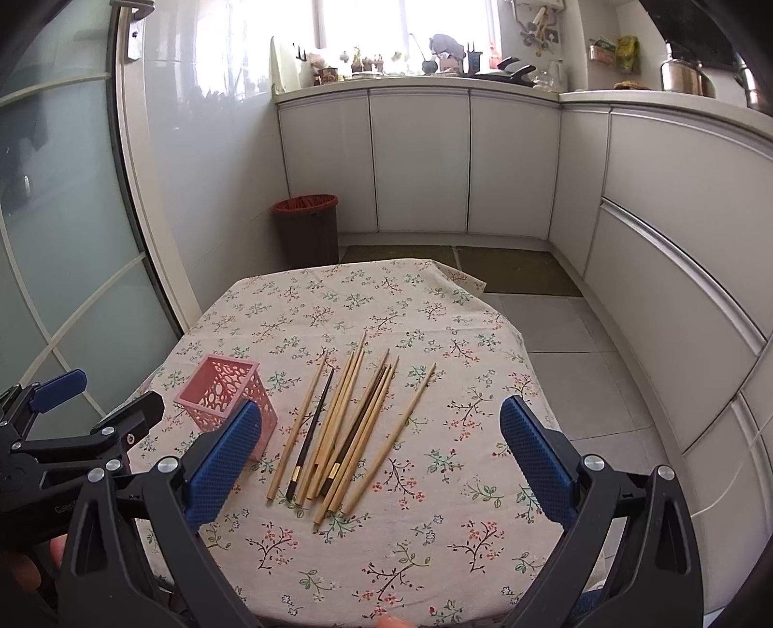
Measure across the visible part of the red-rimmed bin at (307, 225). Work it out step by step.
True span ≈ 23.4 cm
Edge pixels: (278, 234), (337, 227)
Apparent span = sqrt((337 - 278)^2 + (234 - 227)^2) = 59 px
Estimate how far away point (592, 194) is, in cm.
77.5
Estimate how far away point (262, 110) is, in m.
0.886
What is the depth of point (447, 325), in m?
0.485
